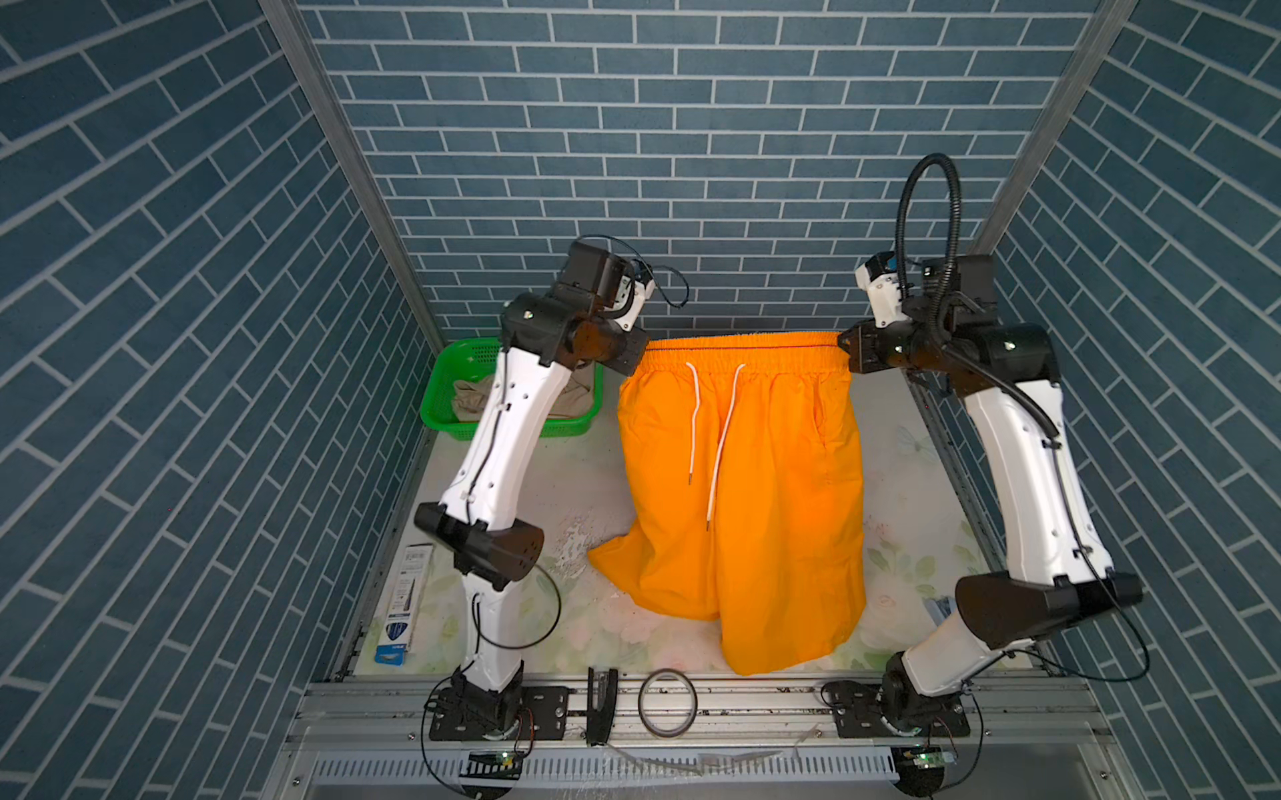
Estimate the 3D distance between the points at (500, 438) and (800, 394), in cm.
46.5
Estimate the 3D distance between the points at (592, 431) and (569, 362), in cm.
59.4
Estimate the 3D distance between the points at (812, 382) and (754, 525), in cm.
23.0
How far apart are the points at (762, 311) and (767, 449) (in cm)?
53.0
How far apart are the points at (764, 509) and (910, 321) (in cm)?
32.7
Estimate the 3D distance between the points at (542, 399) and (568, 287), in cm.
14.1
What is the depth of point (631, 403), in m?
0.78
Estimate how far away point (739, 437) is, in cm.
73.8
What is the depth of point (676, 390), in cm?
76.2
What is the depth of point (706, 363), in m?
0.76
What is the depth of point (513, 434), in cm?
48.9
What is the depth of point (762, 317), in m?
1.18
